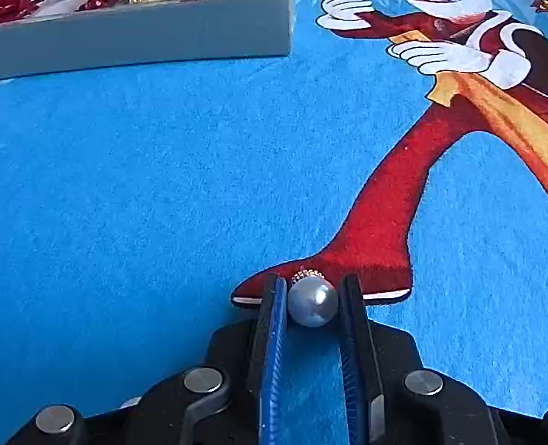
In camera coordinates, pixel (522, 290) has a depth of 133 mm.
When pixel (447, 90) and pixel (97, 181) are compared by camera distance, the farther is pixel (447, 90).
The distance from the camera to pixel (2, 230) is 158 mm.
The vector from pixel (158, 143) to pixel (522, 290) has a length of 142 mm.
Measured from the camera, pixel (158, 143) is 183 mm away.
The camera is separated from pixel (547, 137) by 176 mm.
